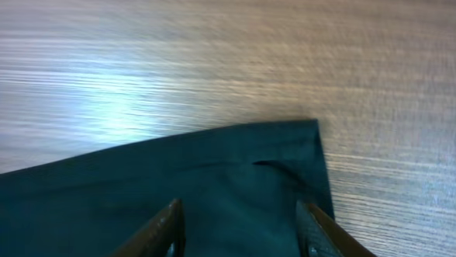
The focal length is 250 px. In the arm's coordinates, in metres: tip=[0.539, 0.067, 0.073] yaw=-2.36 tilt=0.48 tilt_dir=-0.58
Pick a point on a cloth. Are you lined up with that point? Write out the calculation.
Cloth: at (238, 170)
Where the gripper would land: (258, 175)
Offset right in the image ≈ -0.013 m
Offset up in the image ≈ 0.003 m
Image right, in the arm's axes = (cos(yaw), sin(yaw)) = (cos(-2.36), sin(-2.36)) = (-0.710, -0.704)
Image up, in the arm's axes = (-sin(yaw), cos(yaw)) = (0.704, -0.710)
Move = offset right × image right + offset up × image up = -0.013 × (-0.710, -0.704) + 0.003 × (0.704, -0.710) = (0.011, 0.007) m
Goal = tip + move = (0.539, 0.067) + (0.011, 0.007) = (0.550, 0.074) m
Length of the move = √(0.011² + 0.007²) = 0.013 m
Lined up (within 0.02 m)? 0.013 < 0.02, so yes
